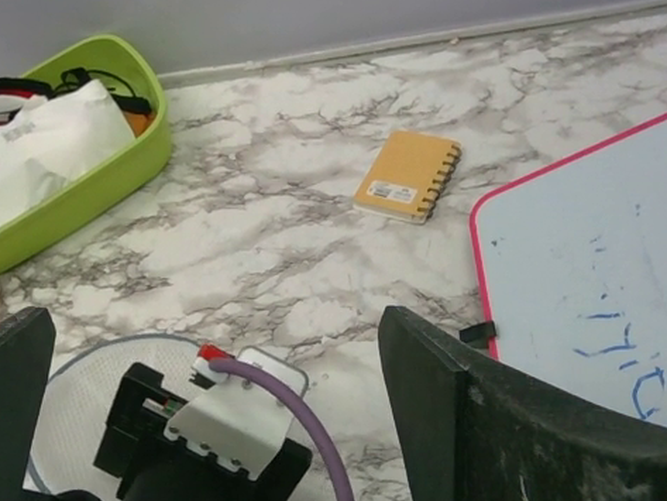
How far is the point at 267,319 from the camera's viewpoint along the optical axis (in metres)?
0.607

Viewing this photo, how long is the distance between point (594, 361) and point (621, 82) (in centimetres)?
36.1

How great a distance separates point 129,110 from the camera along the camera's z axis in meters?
0.800

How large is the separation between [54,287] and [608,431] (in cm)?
70.8

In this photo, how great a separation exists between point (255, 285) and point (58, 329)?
23.4 centimetres

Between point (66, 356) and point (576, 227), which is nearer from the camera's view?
point (576, 227)

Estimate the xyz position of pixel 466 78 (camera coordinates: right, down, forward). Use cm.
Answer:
(15.0, -20.0, 73.7)

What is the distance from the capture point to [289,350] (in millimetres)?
584

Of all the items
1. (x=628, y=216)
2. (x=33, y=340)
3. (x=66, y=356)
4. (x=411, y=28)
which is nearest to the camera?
(x=33, y=340)

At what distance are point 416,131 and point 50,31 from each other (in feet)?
1.788

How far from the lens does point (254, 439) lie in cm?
31.6

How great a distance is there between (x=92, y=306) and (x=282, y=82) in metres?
0.380

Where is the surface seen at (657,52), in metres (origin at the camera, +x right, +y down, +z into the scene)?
(0.339, -0.210, 0.700)

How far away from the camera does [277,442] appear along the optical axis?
318mm

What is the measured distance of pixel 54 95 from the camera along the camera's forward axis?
813 millimetres

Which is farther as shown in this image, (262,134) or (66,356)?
(262,134)

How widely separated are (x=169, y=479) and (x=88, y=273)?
0.419 metres

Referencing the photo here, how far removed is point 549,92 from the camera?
699 millimetres

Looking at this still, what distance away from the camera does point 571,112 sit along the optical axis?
2.223 feet

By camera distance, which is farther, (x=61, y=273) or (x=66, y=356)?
(x=61, y=273)

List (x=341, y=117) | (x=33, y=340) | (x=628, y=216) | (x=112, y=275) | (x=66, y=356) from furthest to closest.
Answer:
(x=341, y=117) > (x=112, y=275) > (x=66, y=356) > (x=628, y=216) > (x=33, y=340)

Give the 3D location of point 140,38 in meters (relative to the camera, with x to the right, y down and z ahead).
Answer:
(-0.275, -0.301, 0.834)

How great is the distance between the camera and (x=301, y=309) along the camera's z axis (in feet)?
1.992
